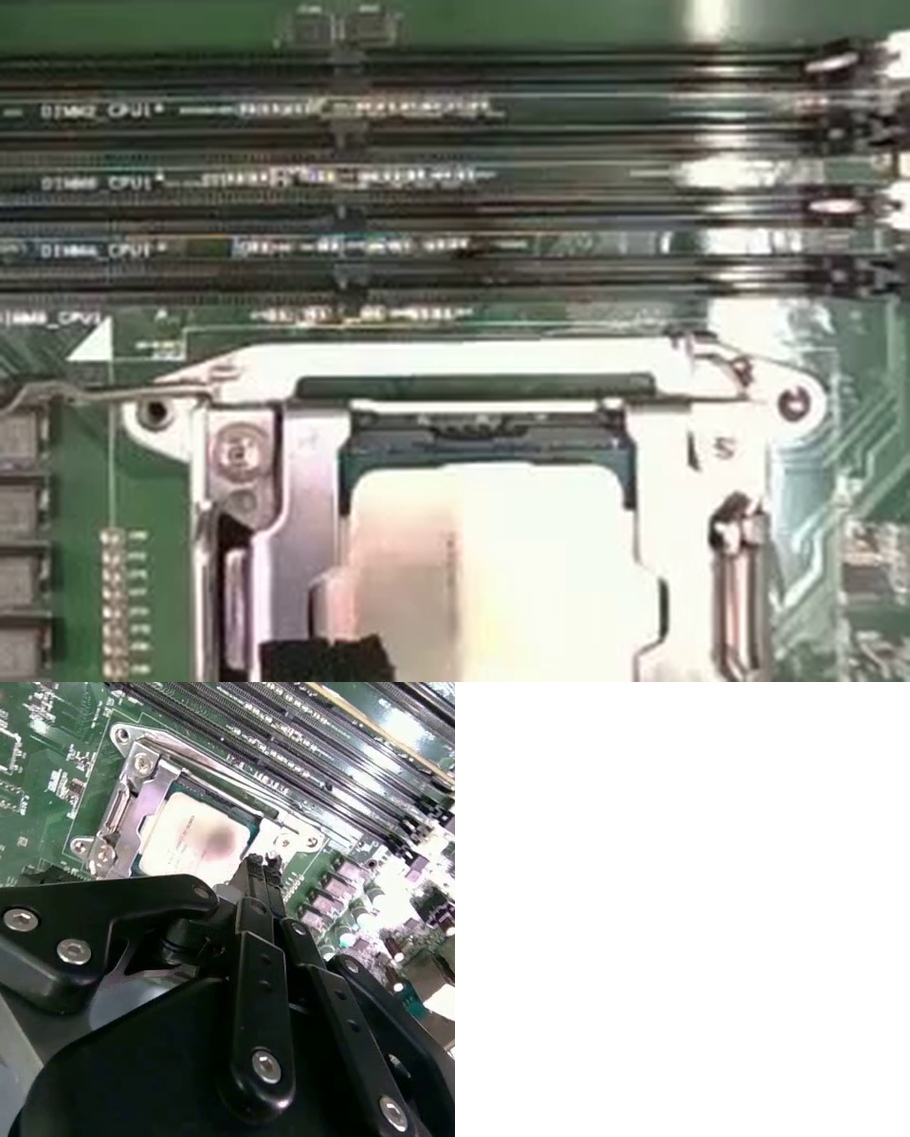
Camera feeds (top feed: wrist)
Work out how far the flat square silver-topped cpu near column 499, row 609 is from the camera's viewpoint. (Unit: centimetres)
18.8cm.
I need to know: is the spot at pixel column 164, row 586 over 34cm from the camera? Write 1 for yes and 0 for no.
0
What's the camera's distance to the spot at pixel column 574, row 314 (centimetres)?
19.3cm.
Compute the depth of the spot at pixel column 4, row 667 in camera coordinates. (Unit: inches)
7.0in.
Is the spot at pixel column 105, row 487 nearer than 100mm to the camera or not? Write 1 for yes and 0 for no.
0
